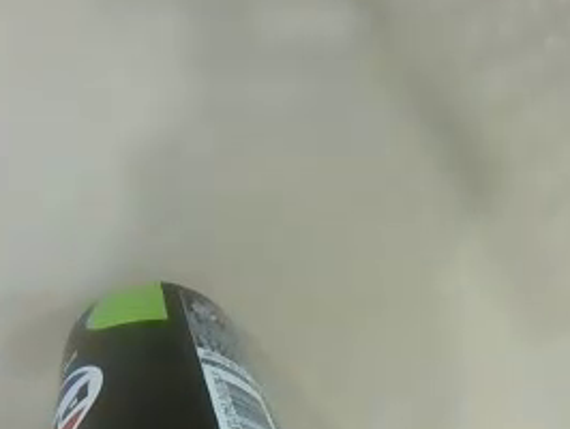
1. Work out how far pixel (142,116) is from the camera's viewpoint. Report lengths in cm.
Approx. 24.2 cm.
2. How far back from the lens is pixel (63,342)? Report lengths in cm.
Approx. 25.0 cm.
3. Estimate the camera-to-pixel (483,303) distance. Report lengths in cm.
Approx. 27.1 cm.
